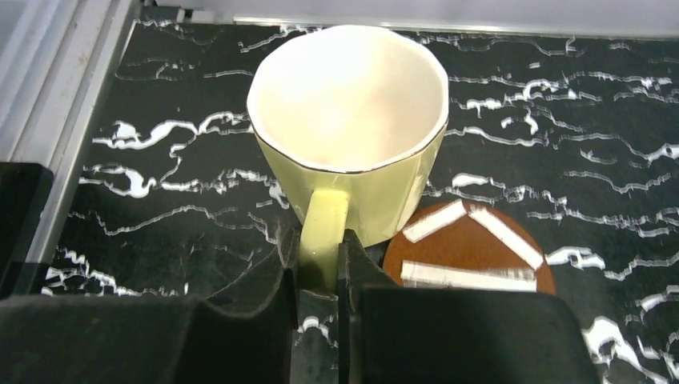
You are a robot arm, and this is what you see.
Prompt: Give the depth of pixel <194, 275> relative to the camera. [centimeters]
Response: 22.5

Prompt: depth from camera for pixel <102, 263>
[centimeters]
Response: 22.6

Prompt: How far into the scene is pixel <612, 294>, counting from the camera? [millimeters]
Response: 226

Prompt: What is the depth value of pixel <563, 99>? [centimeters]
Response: 28.6

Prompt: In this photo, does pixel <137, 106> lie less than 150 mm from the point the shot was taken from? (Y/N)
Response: N

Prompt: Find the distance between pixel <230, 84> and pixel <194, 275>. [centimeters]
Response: 15.5

